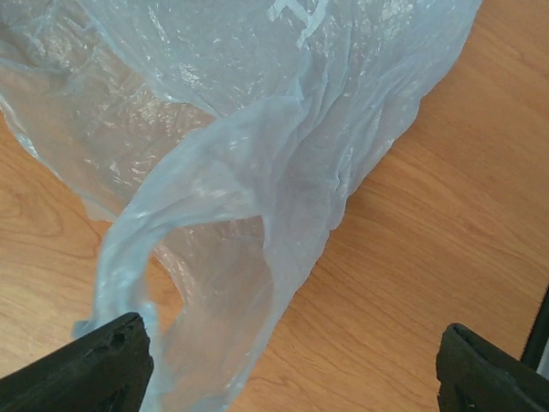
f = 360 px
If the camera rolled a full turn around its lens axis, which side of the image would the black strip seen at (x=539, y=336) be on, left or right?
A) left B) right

B

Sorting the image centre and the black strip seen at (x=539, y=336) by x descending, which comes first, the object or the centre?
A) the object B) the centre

A

